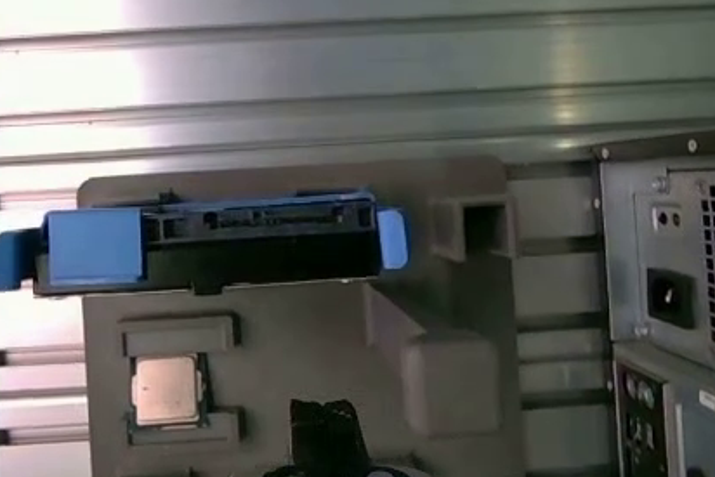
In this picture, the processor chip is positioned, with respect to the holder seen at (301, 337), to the left.
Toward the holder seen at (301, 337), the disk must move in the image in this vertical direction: down.
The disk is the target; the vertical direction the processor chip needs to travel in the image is up.
